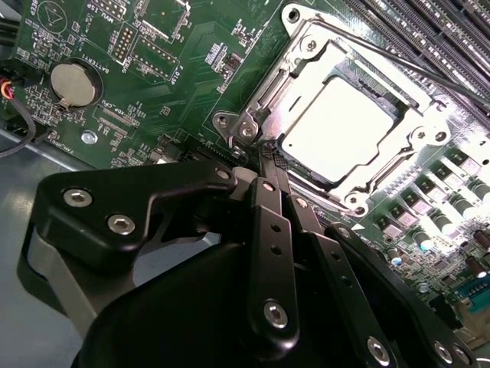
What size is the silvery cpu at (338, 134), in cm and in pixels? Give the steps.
Actual span ≈ 4.2 cm
Edges: (312, 169), (367, 96)
Span in the image = √((367 − 312)² + (169 − 96)²) = 91 px
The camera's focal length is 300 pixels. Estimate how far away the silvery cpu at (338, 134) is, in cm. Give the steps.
Depth = focal length × actual span / span in the image = 300 × 4.2 / 91 = 13.8 cm
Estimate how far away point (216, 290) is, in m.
0.07
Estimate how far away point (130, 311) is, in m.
0.06
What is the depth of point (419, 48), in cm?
12.8
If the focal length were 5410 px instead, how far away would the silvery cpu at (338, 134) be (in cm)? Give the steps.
Depth = focal length × actual span / span in the image = 5410 × 4.2 / 91 = 249.7 cm
